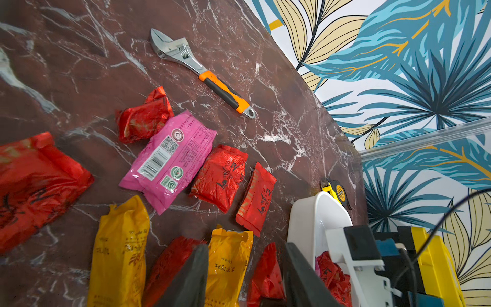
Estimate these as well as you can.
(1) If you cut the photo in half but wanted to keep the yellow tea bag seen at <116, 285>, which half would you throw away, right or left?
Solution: Right
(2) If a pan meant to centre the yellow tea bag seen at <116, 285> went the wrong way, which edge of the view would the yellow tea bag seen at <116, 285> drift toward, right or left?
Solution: Left
